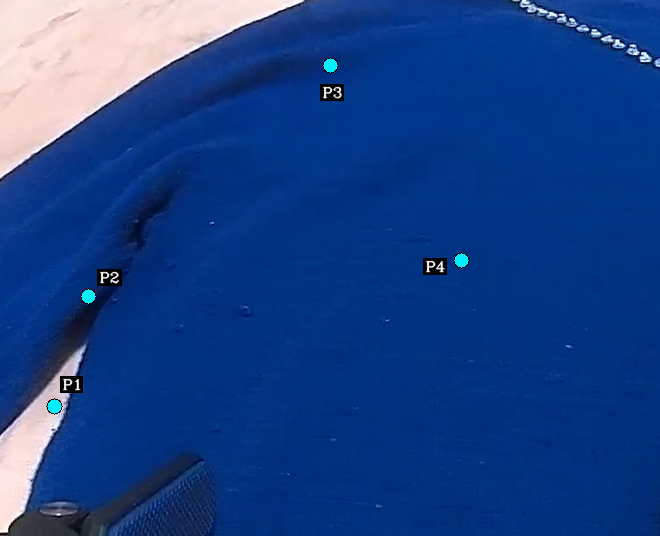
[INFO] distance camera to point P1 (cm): 19.8
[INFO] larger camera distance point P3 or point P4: point P3
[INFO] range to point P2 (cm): 21.3
